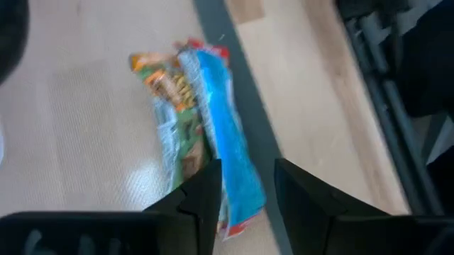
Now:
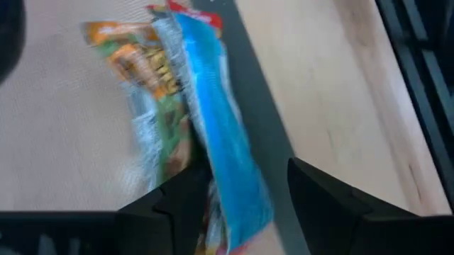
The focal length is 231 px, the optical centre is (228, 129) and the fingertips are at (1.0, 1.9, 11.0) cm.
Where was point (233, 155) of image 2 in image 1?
[234, 154]
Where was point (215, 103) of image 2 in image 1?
[222, 115]
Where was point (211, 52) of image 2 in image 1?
[221, 77]
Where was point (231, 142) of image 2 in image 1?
[233, 144]
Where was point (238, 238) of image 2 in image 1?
[236, 217]
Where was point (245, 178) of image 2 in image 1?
[243, 170]
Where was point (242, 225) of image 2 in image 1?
[240, 208]
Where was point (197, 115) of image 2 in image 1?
[208, 124]
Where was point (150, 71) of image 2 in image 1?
[175, 90]
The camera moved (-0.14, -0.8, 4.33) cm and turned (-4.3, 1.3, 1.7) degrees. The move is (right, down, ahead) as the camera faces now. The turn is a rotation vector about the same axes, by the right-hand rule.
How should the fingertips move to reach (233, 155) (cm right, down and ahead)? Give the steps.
Same point in image 1: (234, 154)
Lens distortion: small
Corrected for the turn = (234, 154) rotated by (4.3, -1.3, -1.7) degrees = (229, 136)
Disparity in y = 136 - 155 = -19 px
Pixels from centre = 136 - 129 = 7 px
Depth = (focal length · move down - pixels from centre · move ahead) / disparity = (231 · (-0.8) - 7 · 4.33) / (-19) = (-184.8 - 30.31) / (-19) = -215.11 / (-19) = 11.3 cm
Right of the camera = (x - centre x) · depth / focal length = (233 - 228) · 11.3 / 231 = 0.2 cm
Down from the camera = (y - centre y) · depth / focal length = (155 - 129) · 11.3 / 231 = 1.3 cm
Offset = (right, down, depth) - fingertips = (0.2, 1.3, 11.3) - (1.0, 1.9, 11.0) = (-0.8, -0.6, 0.3) cm
If I closed now, would that point be between the fingertips? maybe
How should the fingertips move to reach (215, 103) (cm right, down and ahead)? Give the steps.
Same point in image 1: (222, 115)
Lens distortion: small
Corrected for the turn = (222, 115) rotated by (4.3, -1.3, -1.7) degrees = (216, 98)
Disparity in y = 98 - 103 = -5 px, too small to triangulate
Depth by eye ≈ 10.9 cm
Right of the camera = (x - centre x) · depth / focal length = (215 - 228) · 10.9 / 231 = -0.6 cm
Down from the camera = (y - centre y) · depth / focal length = (103 - 129) · 10.9 / 231 = -1.2 cm
Offset = (right, down, depth) - fingertips = (-0.6, -1.2, 10.9) - (1.0, 1.9, 11.0) = (-1.6, -3.1, -0.1) cm
If I closed now, would that point be between the fingertips? no
